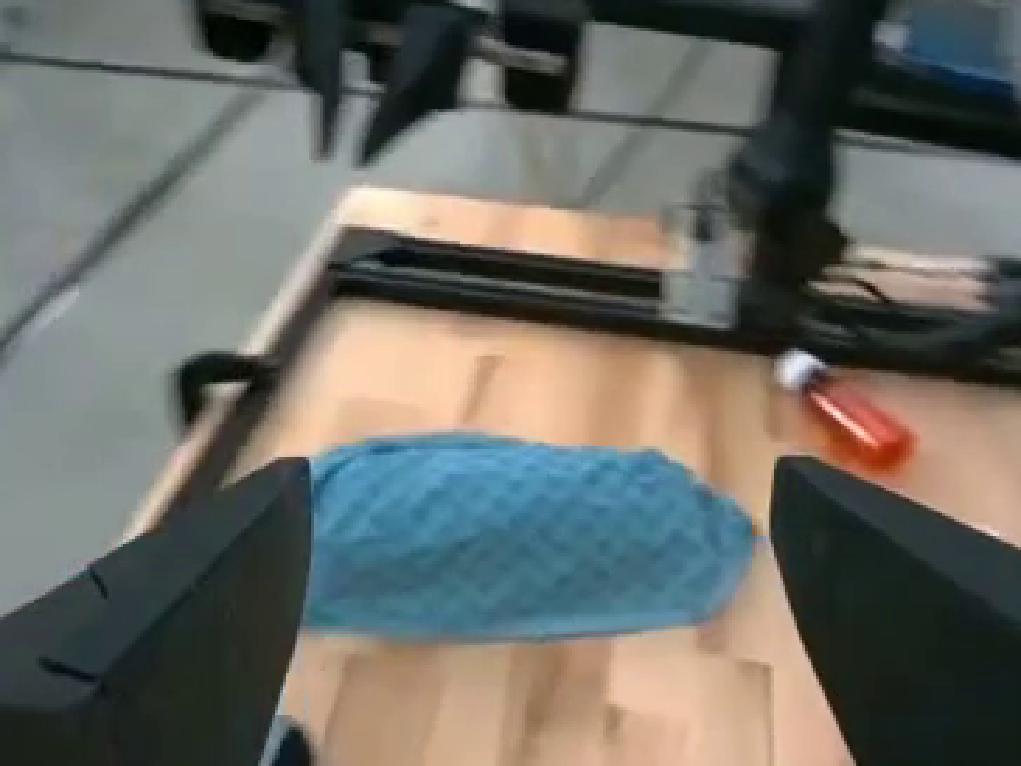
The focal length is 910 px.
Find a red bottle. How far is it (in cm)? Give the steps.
Position in the image: (873, 439)
Opposite edges: (778, 365), (900, 459)
Size in the image = sqrt((900 - 778)**2 + (459 - 365)**2) = 154 px
True size ~ 10.8 cm
Depth = focal length * true size / size in the image = 910 * 10.8 / 154 = 63.8 cm
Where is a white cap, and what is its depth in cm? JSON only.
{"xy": [800, 366], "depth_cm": 67.4}
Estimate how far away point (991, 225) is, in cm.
91.2
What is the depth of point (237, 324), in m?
2.130
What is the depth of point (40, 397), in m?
1.936
